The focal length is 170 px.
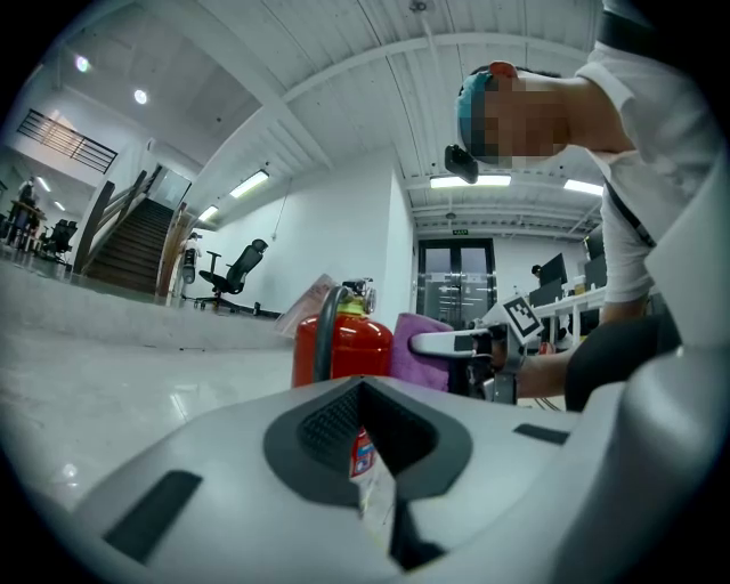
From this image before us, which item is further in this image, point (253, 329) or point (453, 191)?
point (453, 191)

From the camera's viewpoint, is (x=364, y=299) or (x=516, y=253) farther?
(x=516, y=253)

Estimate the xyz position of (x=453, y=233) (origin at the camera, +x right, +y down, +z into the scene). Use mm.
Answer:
(1897, -1240, 3274)

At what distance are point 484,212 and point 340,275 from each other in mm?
3030

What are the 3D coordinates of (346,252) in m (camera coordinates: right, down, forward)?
(-0.189, -0.443, 1.890)

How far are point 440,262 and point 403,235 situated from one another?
2081 mm

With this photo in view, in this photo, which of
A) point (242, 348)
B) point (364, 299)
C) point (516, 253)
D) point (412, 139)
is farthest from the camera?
point (516, 253)

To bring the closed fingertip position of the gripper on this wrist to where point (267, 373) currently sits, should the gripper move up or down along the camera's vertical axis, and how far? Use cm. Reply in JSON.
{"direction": "down", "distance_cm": 45.7}

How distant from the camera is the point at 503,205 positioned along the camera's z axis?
2.415 m

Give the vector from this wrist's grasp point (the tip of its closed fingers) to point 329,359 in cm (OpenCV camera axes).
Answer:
(-3.4, 0.0, 1.8)

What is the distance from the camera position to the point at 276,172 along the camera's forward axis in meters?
2.622

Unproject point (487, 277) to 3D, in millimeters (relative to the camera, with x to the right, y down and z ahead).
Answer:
(2854, -331, 3441)

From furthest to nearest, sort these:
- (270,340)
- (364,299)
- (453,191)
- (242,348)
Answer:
1. (453,191)
2. (270,340)
3. (242,348)
4. (364,299)

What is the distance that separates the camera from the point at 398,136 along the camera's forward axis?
1838 millimetres

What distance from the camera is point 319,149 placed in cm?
198.9

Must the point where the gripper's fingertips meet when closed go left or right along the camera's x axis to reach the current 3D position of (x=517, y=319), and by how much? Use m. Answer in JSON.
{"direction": "right", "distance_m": 0.190}

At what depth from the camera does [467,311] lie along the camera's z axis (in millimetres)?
3504

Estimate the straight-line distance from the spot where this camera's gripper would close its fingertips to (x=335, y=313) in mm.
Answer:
63

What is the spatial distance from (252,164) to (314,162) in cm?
118.7

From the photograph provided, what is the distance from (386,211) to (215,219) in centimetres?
550.5

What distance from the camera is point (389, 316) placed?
6.040 ft

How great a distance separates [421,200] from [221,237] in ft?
16.293

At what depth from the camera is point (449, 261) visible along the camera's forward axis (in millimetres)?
3899

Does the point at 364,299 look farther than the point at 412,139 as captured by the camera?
No

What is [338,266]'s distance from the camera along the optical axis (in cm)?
189.4

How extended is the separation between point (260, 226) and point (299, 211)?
104.4cm

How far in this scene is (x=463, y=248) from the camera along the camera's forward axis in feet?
12.479
